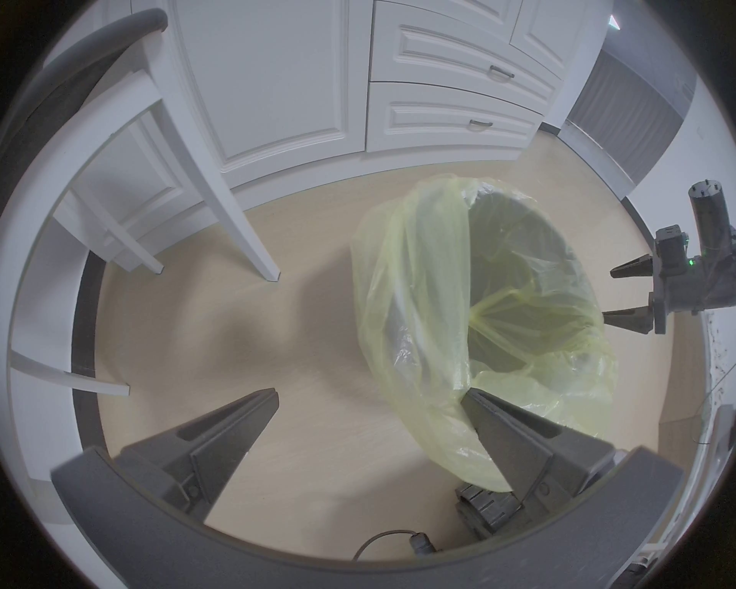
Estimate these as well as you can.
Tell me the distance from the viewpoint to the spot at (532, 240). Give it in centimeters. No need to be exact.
~18 centimeters.
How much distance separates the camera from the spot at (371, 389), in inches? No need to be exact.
~13 inches.
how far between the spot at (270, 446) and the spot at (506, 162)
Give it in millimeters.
~1217 millimeters.
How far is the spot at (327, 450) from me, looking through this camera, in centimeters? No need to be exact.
~27 centimeters.
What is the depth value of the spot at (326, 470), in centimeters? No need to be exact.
~26 centimeters.
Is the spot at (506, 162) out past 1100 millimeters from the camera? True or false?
False.
